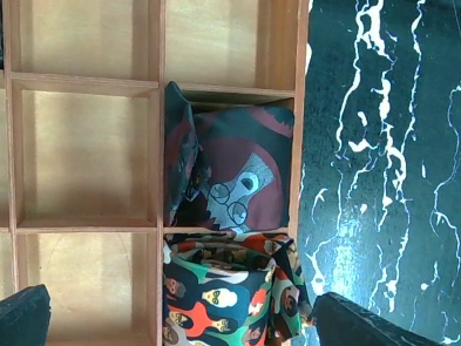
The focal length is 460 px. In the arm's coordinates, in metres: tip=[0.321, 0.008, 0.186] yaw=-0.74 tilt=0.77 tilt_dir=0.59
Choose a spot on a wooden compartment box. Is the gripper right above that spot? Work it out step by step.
Wooden compartment box: at (85, 226)
Where the gripper would land: (131, 239)
Gap right in the image ≈ -0.031 m
Gap up in the image ≈ 0.013 m
Image right, in the arm's axes = (cos(yaw), sin(yaw)) = (cos(-0.74), sin(-0.74)) = (0.738, -0.674)
Image up, in the arm's axes = (-sin(yaw), cos(yaw)) = (0.674, 0.738)
Move = gap right × image right + gap up × image up = -0.031 × (0.738, -0.674) + 0.013 × (0.674, 0.738) = (-0.014, 0.030) m
Goal = tip + move = (0.321, 0.008) + (-0.014, 0.030) = (0.307, 0.038) m
Distance to move = √((-0.014)² + 0.030²) = 0.033 m
Lined up (within 0.02 m)? 0.033 ≥ 0.02, so no
